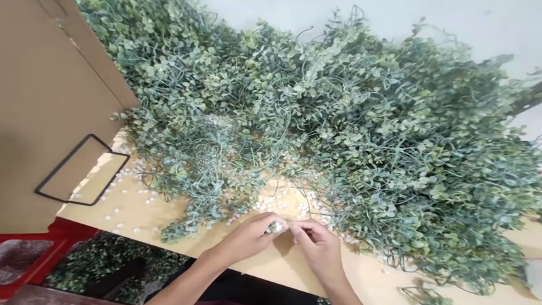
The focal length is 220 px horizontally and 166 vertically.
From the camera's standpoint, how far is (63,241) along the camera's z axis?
0.838 metres

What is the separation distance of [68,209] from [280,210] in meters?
0.400

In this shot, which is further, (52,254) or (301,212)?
(52,254)

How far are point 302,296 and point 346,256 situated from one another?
0.202 m

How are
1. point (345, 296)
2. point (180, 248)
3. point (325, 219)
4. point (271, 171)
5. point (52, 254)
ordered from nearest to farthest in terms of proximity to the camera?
1. point (345, 296)
2. point (180, 248)
3. point (325, 219)
4. point (271, 171)
5. point (52, 254)

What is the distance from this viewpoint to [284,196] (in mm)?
452

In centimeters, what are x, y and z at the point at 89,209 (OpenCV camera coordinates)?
(-33.6, 14.2, 37.4)

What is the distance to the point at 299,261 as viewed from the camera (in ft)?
1.240

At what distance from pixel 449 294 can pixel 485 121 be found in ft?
1.347

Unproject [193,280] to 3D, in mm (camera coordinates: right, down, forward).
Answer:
(-114, 248, 295)

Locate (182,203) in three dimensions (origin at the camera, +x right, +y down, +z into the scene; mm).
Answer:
(-176, 135, 410)

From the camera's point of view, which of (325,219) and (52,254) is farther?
(52,254)

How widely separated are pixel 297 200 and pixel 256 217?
0.427 feet

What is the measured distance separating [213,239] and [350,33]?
1.861ft

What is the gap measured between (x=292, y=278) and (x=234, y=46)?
641 millimetres

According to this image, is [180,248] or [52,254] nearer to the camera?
[180,248]

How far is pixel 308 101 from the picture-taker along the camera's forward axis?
49.3 centimetres

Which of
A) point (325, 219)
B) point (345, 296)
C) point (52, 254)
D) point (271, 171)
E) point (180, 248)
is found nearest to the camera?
point (345, 296)

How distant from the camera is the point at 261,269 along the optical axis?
360mm

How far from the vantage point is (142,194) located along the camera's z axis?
15.95 inches

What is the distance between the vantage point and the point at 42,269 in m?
0.742

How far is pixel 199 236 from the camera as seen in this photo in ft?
1.217

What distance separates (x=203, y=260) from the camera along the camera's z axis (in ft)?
1.066
